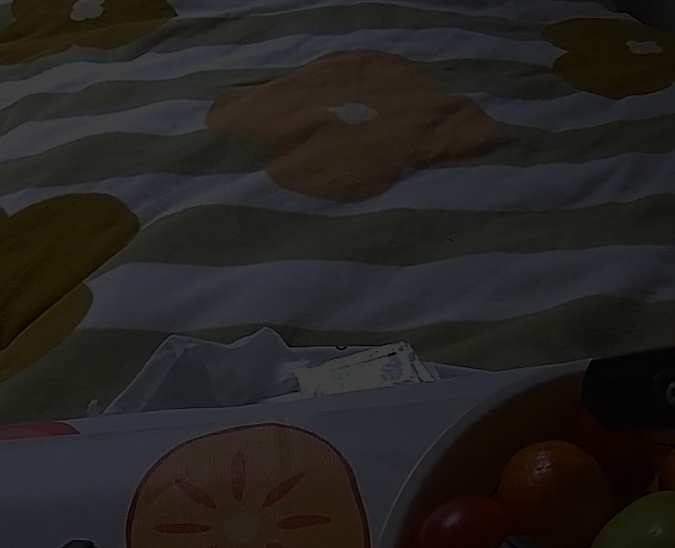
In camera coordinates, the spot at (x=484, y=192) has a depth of 0.678 meters.
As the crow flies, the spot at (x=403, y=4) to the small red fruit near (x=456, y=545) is 0.868 meters.
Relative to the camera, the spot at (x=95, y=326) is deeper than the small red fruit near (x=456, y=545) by 0.329 meters.
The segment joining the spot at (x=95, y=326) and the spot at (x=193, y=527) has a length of 0.319 meters.
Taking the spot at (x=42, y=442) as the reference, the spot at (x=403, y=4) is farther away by 0.682 meters.
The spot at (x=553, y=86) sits 0.822 meters from the camera.
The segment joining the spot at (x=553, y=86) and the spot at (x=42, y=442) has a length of 0.723 meters.
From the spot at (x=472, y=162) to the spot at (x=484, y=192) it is 0.048 meters.
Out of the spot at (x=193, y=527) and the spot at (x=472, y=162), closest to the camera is the spot at (x=193, y=527).
